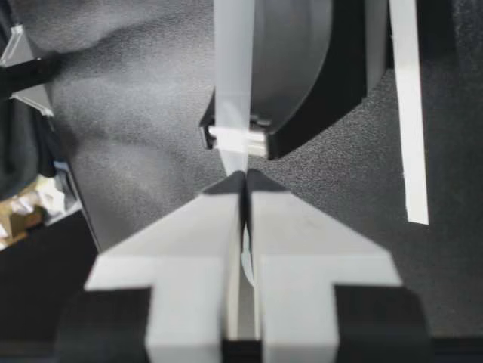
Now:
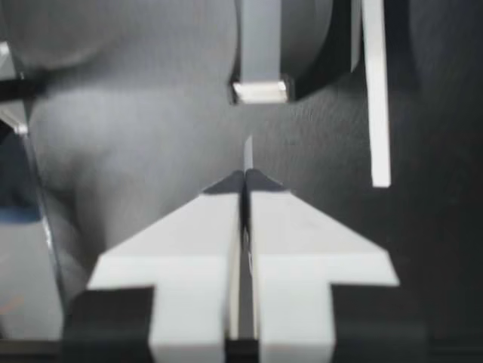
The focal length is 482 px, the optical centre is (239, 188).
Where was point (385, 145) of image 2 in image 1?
[421, 177]
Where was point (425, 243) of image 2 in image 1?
[470, 293]
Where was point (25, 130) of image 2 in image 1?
[50, 113]
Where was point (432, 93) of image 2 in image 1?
[482, 122]
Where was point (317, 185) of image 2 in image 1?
[342, 210]
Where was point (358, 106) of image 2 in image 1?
[387, 127]
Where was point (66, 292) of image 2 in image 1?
hidden
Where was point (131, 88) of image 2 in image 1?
[139, 81]
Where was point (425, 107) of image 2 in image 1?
[473, 137]
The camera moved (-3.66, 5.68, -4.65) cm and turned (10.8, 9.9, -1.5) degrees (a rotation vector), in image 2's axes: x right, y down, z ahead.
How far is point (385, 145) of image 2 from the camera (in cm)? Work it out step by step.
Match in image 1: (421, 177)
Lens distortion: small
Corrected for the turn = (421, 177) rotated by (-10.8, -9.9, 1.5) degrees = (332, 271)
Shift in y = 271 - 145 = 126 px
Pixels from centre = 271 - 188 = 83 px
Depth = (focal length * move down - pixels from centre * move ahead) / shift = (482 * 5.68 - 83 * (-4.65)) / 126 = (2737.76 - (-385.95)) / 126 = 3123.71 / 126 = 24.8 cm
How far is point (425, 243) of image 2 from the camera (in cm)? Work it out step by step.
Match in image 1: (470, 293)
Lens distortion: small
Corrected for the turn = (470, 293) rotated by (-10.8, -9.9, 1.5) degrees = (381, 388)
Shift in y = 388 - 243 = 145 px
Pixels from centre = 388 - 188 = 200 px
Depth = (focal length * move down - pixels from centre * move ahead) / shift = (482 * 5.68 - 200 * (-4.65)) / 145 = (2737.76 - (-930)) / 145 = 3667.76 / 145 = 25.3 cm
